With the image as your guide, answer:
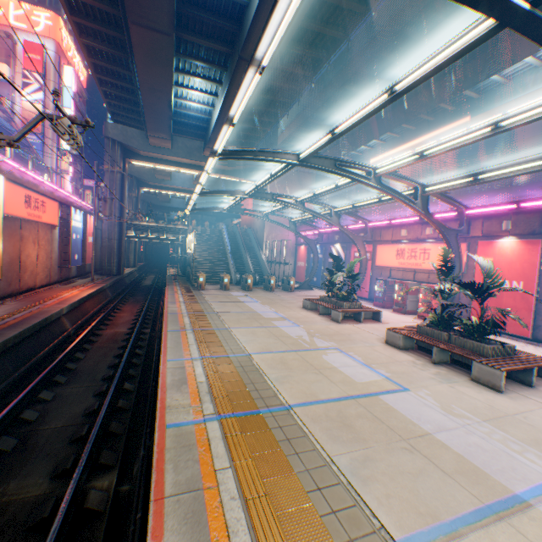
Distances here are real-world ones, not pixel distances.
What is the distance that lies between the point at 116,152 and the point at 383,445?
3261cm

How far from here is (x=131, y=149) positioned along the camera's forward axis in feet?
93.5

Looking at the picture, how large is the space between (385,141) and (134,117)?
24.4 metres

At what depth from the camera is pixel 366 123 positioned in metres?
21.7

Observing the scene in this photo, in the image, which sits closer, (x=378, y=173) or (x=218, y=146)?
(x=218, y=146)

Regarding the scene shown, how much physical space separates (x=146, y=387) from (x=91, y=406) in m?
1.84

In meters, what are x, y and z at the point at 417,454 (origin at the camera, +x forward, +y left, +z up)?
(4.39, -2.37, -2.97)

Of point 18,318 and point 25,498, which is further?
point 18,318

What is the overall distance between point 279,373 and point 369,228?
1632 centimetres

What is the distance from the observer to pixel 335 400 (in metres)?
5.94

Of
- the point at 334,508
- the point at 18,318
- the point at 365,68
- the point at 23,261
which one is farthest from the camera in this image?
the point at 365,68

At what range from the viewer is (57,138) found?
146 ft

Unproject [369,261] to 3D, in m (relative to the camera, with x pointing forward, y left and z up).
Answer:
(21.45, -7.81, 0.77)

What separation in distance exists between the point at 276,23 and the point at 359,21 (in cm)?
1414

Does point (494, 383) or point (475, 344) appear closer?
point (494, 383)

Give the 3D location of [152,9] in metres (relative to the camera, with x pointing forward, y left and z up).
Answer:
(12.32, 5.37, 11.88)

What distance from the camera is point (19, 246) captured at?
1424cm

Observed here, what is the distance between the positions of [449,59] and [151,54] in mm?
16578

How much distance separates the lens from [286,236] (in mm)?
34062

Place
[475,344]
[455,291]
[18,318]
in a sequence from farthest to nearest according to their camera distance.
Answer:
[18,318]
[455,291]
[475,344]

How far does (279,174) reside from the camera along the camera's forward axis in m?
12.2

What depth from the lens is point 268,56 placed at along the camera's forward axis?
4.57m

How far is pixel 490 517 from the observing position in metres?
3.36
